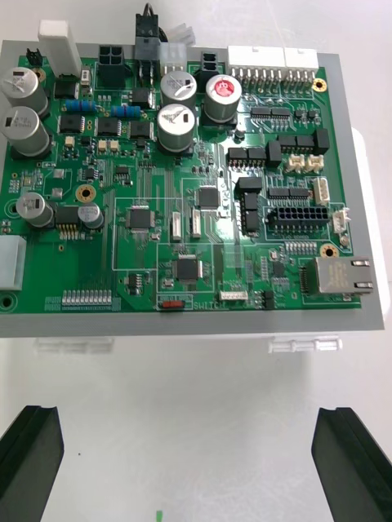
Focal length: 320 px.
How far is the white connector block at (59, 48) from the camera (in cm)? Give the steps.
Actual span ≈ 1.5 cm
Opposite edges: (46, 53), (75, 43)
Span in pixels = √((75 - 46)² + (53 - 43)²) = 31 px
Distance = focal length × actual span / span in pixels = 320 × 1.5 / 31 = 15.5 cm
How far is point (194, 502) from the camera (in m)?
0.267
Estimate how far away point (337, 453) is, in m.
0.088
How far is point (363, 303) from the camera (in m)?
0.152
